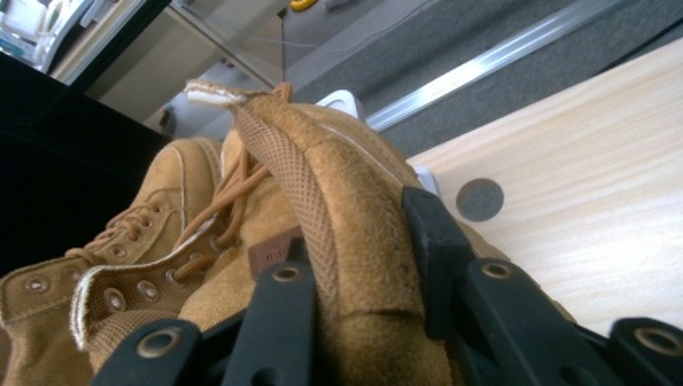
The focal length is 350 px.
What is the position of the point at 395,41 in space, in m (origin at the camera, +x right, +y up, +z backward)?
(0.227, 0.633, -1.452)

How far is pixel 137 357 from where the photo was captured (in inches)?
2.16

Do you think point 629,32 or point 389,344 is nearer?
point 389,344

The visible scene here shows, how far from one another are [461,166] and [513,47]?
38.34 inches

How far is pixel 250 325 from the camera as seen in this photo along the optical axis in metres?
0.06

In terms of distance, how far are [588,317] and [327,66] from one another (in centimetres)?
156.4

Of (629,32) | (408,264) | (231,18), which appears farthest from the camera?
(231,18)

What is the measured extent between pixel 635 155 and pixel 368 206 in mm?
342

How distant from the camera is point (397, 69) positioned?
1.40 metres

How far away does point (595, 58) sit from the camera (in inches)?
39.15

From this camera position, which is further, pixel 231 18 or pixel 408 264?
pixel 231 18

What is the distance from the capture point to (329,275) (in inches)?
2.77

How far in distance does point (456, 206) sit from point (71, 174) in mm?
1259

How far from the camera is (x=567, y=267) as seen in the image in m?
0.31

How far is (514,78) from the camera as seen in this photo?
3.652ft

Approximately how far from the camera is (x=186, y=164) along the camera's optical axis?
1.020 feet

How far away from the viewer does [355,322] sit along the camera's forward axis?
0.213ft

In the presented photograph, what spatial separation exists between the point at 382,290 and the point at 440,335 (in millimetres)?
17

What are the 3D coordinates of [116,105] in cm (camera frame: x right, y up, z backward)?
(-122.4, 48.0, -190.0)

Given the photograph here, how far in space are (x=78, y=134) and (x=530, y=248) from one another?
1347 millimetres

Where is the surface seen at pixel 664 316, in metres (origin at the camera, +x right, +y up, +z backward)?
(0.243, -0.093, -0.262)

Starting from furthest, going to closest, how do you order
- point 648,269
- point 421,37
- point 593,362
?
point 421,37 > point 648,269 > point 593,362
